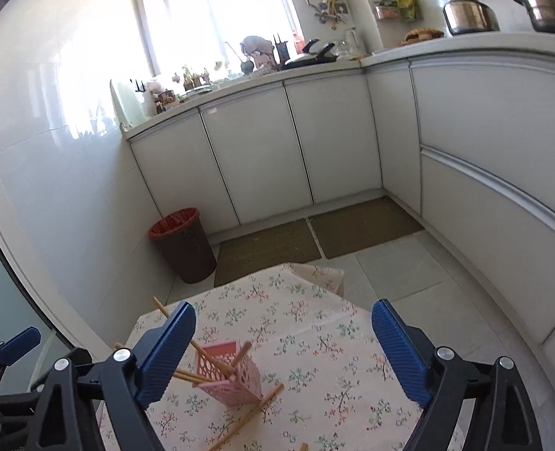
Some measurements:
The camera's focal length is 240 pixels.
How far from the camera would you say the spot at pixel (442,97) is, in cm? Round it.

I'd say 54 cm.

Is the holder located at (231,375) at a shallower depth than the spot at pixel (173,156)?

Yes.

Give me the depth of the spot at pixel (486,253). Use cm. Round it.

Close to 53 cm.

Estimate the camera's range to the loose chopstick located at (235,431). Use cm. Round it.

About 28 cm.

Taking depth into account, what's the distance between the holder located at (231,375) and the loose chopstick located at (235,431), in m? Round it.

approx 0.12 m

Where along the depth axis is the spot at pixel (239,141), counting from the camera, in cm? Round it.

Around 109 cm.

